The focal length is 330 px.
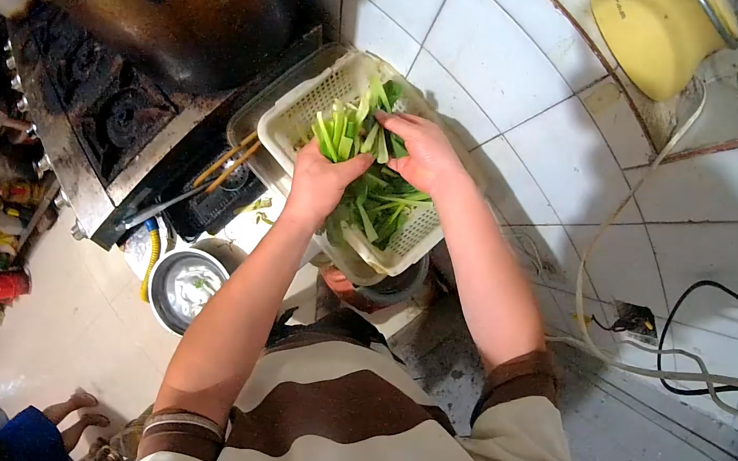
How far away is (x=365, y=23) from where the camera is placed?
421 mm

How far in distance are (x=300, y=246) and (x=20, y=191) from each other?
1699mm

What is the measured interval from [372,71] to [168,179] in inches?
15.39

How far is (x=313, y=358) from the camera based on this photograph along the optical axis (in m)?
0.378

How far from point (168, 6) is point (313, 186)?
9.44 inches

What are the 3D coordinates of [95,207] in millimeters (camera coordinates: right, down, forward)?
(-442, -36, 392)

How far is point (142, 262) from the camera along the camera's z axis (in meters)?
0.524

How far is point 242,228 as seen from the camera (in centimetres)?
54.2

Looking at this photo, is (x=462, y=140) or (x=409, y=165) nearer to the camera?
(x=409, y=165)

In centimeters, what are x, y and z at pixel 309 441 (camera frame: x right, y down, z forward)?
(-4.5, 19.0, 24.4)

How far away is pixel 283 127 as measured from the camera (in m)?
0.478

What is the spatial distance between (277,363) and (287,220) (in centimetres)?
18.0

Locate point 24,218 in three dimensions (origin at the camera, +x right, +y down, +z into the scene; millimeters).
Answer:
(-1673, -46, 921)

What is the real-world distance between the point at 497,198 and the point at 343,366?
35.6 centimetres

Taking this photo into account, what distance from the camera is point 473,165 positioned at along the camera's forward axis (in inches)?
19.58

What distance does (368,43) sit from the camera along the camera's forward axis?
470 mm

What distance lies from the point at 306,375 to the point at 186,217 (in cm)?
36.6

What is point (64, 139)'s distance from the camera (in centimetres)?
37.8

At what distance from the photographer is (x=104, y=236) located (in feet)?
1.407
